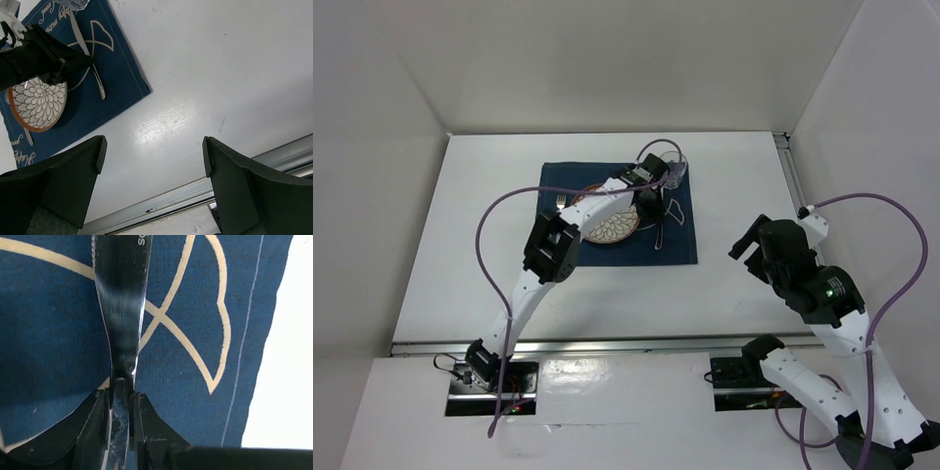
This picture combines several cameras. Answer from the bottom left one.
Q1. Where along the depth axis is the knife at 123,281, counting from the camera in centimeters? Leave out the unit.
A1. 11.2

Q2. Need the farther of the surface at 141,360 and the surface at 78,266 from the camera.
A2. surface at 141,360

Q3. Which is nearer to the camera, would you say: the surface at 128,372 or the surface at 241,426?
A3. surface at 128,372

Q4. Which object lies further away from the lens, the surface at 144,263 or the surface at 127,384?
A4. surface at 127,384

